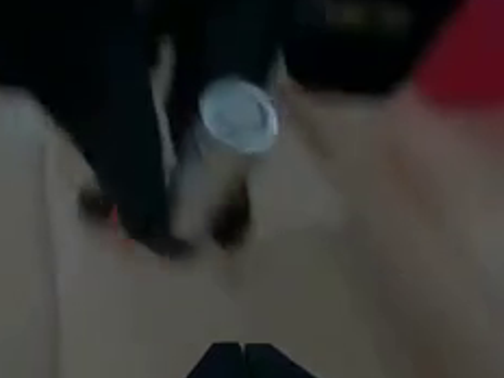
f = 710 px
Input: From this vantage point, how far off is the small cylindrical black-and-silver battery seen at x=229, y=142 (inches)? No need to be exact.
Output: 5
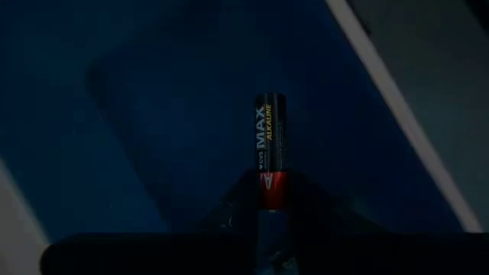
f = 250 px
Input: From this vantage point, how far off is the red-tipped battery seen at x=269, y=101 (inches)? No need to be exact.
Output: 4
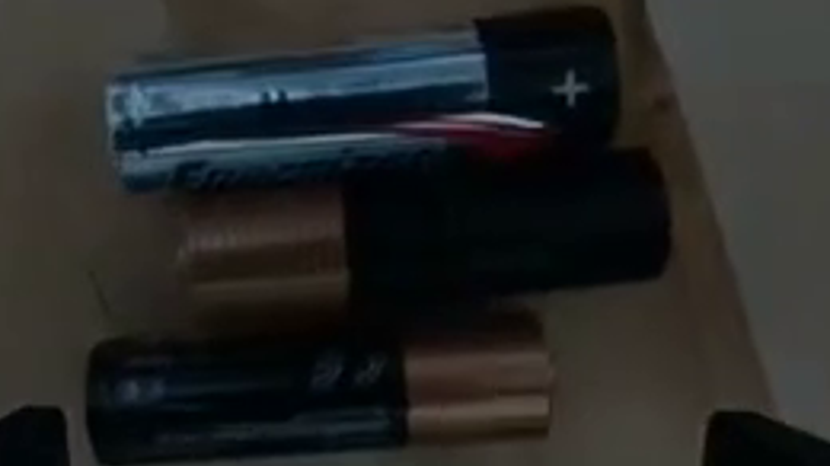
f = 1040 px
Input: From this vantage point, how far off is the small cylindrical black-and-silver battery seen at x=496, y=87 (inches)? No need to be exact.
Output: 4
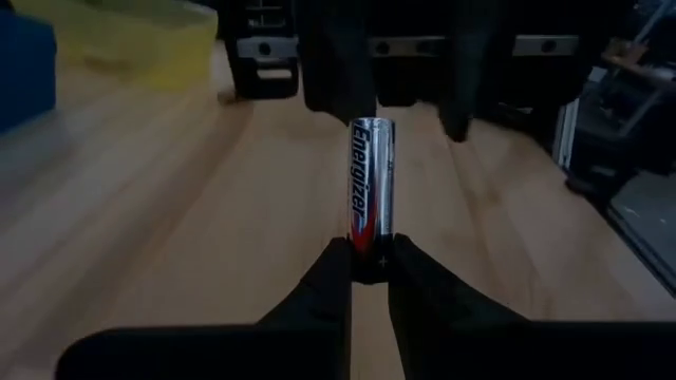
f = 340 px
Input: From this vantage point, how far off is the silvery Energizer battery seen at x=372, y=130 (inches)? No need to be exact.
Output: 4
